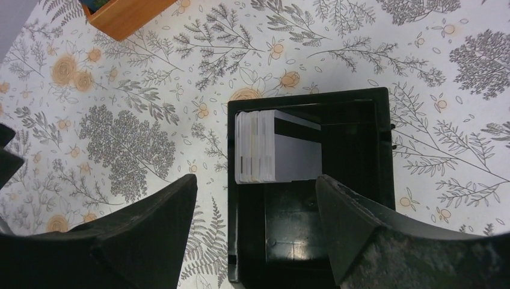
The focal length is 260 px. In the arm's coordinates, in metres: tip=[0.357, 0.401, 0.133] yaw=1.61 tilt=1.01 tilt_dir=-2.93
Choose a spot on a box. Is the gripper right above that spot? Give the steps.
Box: pixel (278, 259)
Where the gripper would land: (272, 179)
Error right in the image ≈ -0.012 m (measured in the arm's xy plane; from this camera angle, the point appears right of the landing spot)
Error up in the image ≈ -0.082 m
Image right, in the arm's axes = (cos(yaw), sin(yaw)) = (cos(1.61), sin(1.61)) = (-0.039, 0.999)
Image up, in the arm's axes = (-sin(yaw), cos(yaw)) = (-0.999, -0.039)
Move = error right × image right + error up × image up = -0.012 × (-0.039, 0.999) + (-0.082) × (-0.999, -0.039) = (0.082, -0.009) m
Goal = tip + move = (0.357, 0.401) + (0.082, -0.009) = (0.439, 0.392) m
Distance to move = √(0.082² + (-0.009)²) = 0.082 m
Lined up (within 0.02 m)? 0.082 ≥ 0.02, so no
